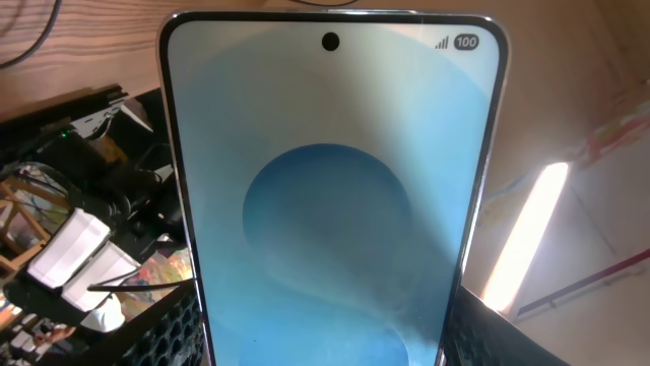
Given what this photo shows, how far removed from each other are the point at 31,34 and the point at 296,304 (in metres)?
0.355

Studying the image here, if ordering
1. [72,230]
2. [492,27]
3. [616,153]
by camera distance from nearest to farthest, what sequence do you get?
[492,27] → [72,230] → [616,153]

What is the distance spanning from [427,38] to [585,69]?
87.7cm

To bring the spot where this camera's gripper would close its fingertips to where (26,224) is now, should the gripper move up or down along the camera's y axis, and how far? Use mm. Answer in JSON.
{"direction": "down", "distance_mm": 199}

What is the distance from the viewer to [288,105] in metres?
0.069

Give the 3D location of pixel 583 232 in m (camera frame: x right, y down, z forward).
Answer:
(1.557, 0.290, 1.969)

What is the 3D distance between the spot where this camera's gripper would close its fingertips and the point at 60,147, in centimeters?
45.2

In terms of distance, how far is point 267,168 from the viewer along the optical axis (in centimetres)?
7.4

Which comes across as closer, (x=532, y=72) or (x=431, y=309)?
(x=431, y=309)

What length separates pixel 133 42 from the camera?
432 mm

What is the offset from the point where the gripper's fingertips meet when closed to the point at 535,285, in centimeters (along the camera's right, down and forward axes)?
(125.4, 56.8, 185.2)

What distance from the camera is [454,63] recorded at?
0.065m

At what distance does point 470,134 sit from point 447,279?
1.48 inches

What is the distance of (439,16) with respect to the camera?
62 mm

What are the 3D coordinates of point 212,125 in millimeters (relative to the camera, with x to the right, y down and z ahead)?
(-24, -13, 71)

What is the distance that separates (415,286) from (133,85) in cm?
62.1

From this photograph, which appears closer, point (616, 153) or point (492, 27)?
point (492, 27)

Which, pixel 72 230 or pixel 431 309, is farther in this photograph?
pixel 72 230

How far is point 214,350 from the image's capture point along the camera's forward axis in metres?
0.094

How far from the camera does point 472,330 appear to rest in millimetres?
79

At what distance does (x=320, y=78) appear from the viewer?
2.62 inches

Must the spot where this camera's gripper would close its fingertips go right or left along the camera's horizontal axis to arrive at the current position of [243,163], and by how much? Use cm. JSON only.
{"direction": "left", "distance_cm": 1.8}

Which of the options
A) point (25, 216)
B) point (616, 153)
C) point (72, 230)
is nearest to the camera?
point (72, 230)

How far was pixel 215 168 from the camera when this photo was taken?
74 mm

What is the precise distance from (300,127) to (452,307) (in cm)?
6.3

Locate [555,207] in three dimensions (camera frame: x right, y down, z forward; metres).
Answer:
(1.446, 0.149, 2.059)

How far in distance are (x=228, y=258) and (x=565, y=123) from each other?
3.001 feet
